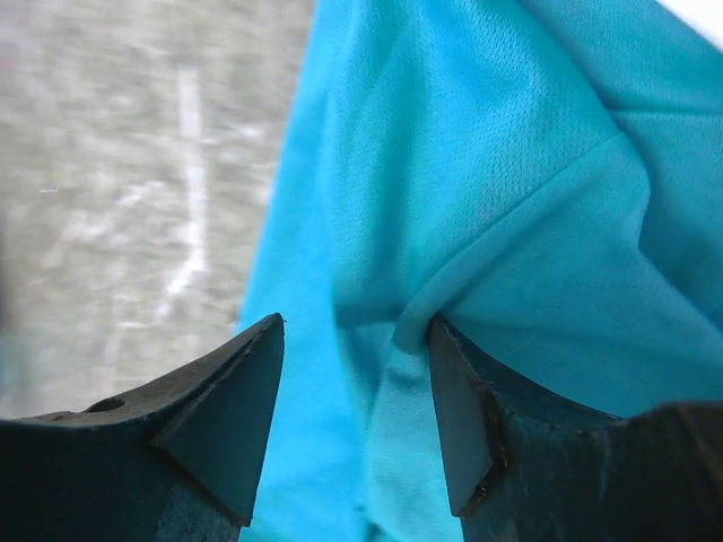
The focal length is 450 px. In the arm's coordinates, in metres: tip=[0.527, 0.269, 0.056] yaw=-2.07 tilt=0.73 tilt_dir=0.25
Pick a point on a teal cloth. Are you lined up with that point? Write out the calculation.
Teal cloth: pixel (503, 164)
Going straight down, the gripper lands at: (368, 314)
Offset right in the image: about 0.041 m
Offset up in the image: about 0.054 m
Image right, in the arm's axes = (cos(yaw), sin(yaw)) = (cos(-2.07), sin(-2.07)) = (-0.479, -0.878)
Image up, in the arm's axes = (-sin(yaw), cos(yaw)) = (0.878, -0.479)
Move = offset right * image right + offset up * image up = 0.041 * (-0.479, -0.878) + 0.054 * (0.878, -0.479) = (0.028, -0.062) m
Goal = tip + move = (0.527, 0.269) + (0.028, -0.062) = (0.555, 0.207) m
Distance to move = sqrt(0.028^2 + (-0.062)^2) = 0.068 m
Lined up (within 0.02 m)? 0.068 >= 0.02, so no
